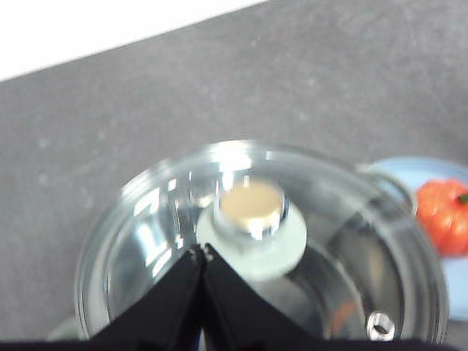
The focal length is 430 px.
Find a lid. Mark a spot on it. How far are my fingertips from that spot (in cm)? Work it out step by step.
Where the fingertips would meet: pixel (200, 257), depth ≈ 13.3 cm
Lid: pixel (324, 245), depth ≈ 36.5 cm
Ahead = object depth − fingertip depth = 36.5 − 13.3 = 23.2 cm
Right of the fingertips ≈ 10.5 cm
Down from the fingertips ≈ 3.6 cm
Straight-line distance = √(ahead² + right² + down²) = √(23.2² + 10.5² + 3.6²) = 25.7 cm
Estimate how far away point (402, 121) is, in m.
0.593
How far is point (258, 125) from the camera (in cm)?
60.7
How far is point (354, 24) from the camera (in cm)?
78.1
